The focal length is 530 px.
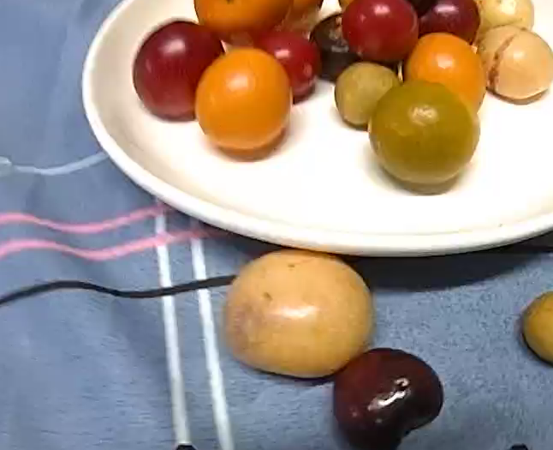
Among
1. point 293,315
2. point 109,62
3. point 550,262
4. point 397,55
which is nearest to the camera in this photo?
point 293,315

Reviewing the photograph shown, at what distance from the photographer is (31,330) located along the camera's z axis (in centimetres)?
17.5

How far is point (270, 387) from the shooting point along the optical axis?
0.161 m

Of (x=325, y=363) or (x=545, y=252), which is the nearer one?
(x=325, y=363)

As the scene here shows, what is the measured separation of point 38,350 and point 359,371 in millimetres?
112

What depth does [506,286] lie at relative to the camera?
0.175m

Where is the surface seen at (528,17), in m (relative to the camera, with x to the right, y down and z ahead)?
(0.125, -0.114, 0.238)

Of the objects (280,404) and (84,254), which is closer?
(280,404)

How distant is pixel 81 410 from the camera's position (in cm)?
15.8

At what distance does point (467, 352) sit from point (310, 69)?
0.132 m

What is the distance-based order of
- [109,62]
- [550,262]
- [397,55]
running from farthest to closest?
[109,62], [397,55], [550,262]

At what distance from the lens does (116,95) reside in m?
0.218

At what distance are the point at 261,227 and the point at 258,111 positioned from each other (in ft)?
0.187

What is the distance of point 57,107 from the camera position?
0.829ft

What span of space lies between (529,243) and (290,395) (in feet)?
0.358

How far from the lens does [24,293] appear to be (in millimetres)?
183

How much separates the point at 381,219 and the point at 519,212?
0.172ft

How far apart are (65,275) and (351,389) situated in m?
0.112

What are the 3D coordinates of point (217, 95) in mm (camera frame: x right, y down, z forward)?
(-23, -48, 191)

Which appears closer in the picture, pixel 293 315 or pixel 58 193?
pixel 293 315

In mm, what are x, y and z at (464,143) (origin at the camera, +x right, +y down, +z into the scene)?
(66, -31, 178)

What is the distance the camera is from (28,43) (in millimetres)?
295

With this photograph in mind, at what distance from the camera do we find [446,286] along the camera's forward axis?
0.581 ft
